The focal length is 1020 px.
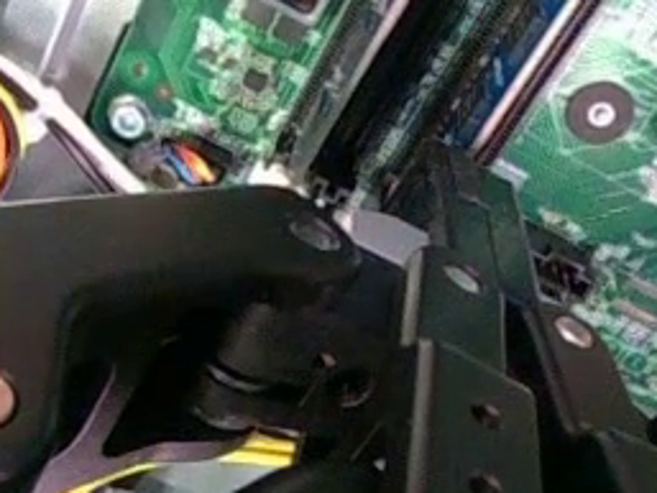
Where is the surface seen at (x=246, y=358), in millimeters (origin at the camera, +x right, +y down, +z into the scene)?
(-9, 13, 113)

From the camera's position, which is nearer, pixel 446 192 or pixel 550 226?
pixel 446 192

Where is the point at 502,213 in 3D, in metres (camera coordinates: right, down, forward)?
(0.027, -0.005, 0.154)

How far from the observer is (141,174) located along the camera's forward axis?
0.191 metres

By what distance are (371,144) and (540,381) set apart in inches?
3.18

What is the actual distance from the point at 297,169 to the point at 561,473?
0.081 metres

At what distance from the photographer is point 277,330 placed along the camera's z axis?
11.3 cm

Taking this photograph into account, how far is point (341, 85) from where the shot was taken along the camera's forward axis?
0.538 ft

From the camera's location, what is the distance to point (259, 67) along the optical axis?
18.3 cm

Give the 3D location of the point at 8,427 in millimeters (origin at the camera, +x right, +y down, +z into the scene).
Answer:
(-23, 13, 75)

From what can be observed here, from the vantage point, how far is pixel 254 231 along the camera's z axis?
113 millimetres

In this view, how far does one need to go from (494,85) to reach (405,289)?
6.7 centimetres

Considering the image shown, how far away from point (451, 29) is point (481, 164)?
25mm

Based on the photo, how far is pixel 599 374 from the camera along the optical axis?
0.401 ft

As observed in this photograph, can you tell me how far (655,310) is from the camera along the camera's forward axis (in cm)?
20.1

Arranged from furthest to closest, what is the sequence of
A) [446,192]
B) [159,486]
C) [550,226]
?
[159,486] → [550,226] → [446,192]

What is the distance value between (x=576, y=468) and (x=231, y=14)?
10.7 cm

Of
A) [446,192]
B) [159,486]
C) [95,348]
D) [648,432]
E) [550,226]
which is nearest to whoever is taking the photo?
[95,348]

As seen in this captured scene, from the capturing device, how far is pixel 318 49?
0.177 metres

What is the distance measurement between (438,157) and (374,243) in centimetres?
3.7

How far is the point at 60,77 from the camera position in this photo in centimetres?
19.6

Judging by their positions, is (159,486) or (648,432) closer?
(648,432)
